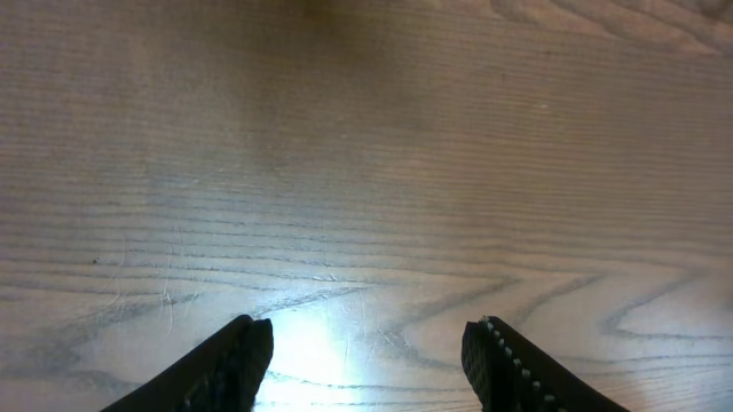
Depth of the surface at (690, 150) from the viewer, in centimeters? 30.3 centimeters
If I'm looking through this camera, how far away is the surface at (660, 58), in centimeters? 28.1 centimeters
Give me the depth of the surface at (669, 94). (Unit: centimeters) 28.9 centimeters
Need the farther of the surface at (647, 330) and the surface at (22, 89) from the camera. The surface at (647, 330)
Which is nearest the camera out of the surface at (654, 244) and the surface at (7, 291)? The surface at (7, 291)
